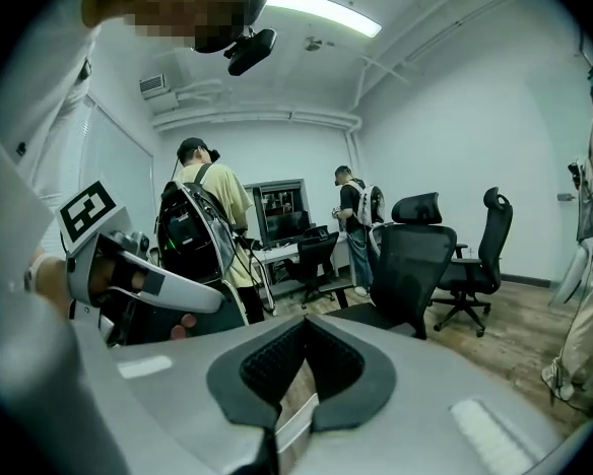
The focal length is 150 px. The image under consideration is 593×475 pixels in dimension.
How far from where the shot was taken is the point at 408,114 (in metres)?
1.743

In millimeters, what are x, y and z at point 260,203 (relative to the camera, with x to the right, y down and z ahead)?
(-599, -564, 2494)

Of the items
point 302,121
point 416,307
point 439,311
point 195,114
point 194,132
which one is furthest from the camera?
point 302,121

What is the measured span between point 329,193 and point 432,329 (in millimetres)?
2453

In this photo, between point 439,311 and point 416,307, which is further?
point 439,311

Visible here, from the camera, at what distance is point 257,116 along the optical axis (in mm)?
2029

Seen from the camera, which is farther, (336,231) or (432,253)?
(336,231)

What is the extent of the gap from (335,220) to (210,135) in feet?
8.436

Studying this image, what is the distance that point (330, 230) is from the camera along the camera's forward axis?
2.699 meters

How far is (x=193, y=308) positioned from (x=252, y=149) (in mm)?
2704

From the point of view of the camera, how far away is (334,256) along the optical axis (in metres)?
2.680

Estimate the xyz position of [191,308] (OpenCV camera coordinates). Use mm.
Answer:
(-91, 60, 111)

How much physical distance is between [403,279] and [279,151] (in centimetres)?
254.2

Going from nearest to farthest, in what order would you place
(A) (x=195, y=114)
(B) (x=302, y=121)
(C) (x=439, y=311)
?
(C) (x=439, y=311), (A) (x=195, y=114), (B) (x=302, y=121)

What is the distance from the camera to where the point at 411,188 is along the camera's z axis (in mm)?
2104

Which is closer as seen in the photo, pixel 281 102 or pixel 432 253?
pixel 432 253

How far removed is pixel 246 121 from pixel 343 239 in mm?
2499

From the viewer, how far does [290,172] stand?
2.488m

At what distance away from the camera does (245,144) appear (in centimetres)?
223.4

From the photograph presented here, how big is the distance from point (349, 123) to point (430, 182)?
1.840m

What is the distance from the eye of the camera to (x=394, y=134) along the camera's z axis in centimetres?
211.0

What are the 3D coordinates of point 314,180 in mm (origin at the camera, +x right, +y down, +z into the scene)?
(308, -1014, 2614)

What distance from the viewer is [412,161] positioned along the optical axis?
6.447ft
